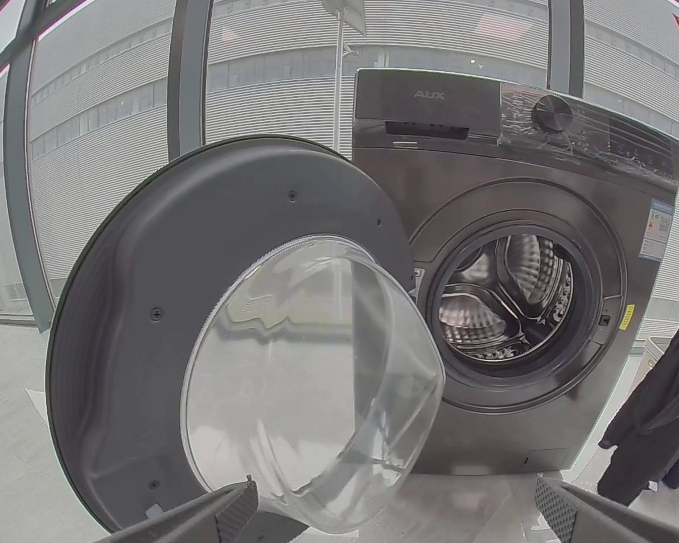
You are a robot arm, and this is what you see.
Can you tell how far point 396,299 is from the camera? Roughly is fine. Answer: That's 0.32 metres.
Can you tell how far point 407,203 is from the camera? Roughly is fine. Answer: That's 0.45 metres.
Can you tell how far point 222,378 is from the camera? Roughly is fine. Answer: That's 0.20 metres.
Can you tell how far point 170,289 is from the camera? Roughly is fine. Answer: That's 0.17 metres.
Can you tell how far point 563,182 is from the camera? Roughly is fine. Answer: That's 0.38 metres.
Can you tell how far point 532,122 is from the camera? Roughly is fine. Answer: That's 0.37 metres.
